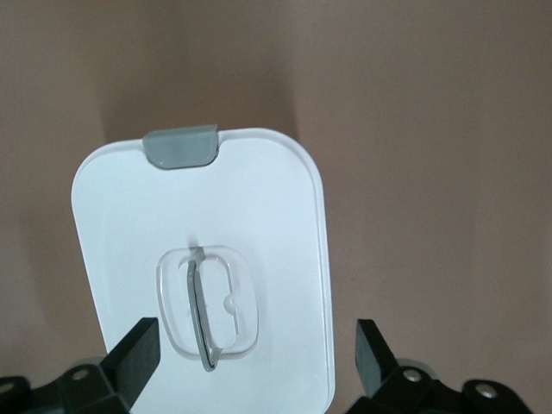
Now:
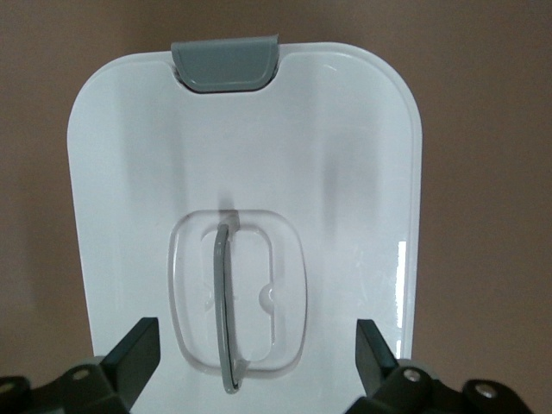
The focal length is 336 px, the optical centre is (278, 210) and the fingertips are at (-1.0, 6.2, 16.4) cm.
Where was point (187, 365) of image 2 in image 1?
[177, 355]
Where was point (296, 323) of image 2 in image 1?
[252, 319]
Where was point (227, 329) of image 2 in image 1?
[201, 329]
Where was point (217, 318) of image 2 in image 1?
[193, 322]
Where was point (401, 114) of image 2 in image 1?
[305, 176]
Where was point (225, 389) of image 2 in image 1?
[205, 369]
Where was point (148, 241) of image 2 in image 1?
[140, 273]
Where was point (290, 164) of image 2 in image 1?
[234, 214]
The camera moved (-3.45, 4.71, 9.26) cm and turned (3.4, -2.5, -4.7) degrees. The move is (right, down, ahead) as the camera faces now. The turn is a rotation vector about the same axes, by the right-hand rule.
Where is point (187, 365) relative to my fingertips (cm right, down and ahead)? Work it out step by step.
In image 1: (177, 355)
Lens distortion: small
Without the rotation = (177, 355) rotated by (-3.4, 2.5, 4.7) degrees = (178, 369)
Shift in x = 178 − 187 = -9 px, too small to triangulate
Estimated depth ≈ 25.2 cm
Right of the camera = (x − centre x) × depth ÷ focal length = (187 − 278) × 25.2 ÷ 336 = -6.8 cm
Down from the camera = (y − centre y) × depth ÷ focal length = (365 − 210) × 25.2 ÷ 336 = 11.6 cm
Offset = (right, down, depth) − fingertips = (-6.8, 11.6, 25.2) − (-1.0, 6.2, 16.4) = (-5.8, 5.4, 8.8) cm
Between the fingers? no
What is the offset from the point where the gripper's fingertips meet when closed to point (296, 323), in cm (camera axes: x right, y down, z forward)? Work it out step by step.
In image 1: (252, 319)
Lens distortion: small
Without the rotation = (252, 319) rotated by (-3.4, 2.5, 4.7) degrees = (256, 339)
Shift in x = 256 − 296 = -40 px
Pixels from centre = 256 − 278 = -22 px
Depth = (focal length × move right − pixels from centre × move ahead) ÷ shift = (336 × (-3.45) − (-22) × 9.26) ÷ (-40) = (-1159.2 − (-203.72)) ÷ (-40) = -955.48 ÷ (-40) = 23.9 cm
Right of the camera = (x − centre x) × depth ÷ focal length = (296 − 278) × 23.9 ÷ 336 = 1.3 cm
Down from the camera = (y − centre y) × depth ÷ focal length = (323 − 210) × 23.9 ÷ 336 = 8.0 cm
Offset = (right, down, depth) − fingertips = (1.3, 8.0, 23.9) − (-1.0, 6.2, 16.4) = (2.3, 1.8, 7.5) cm
Between the fingers? no
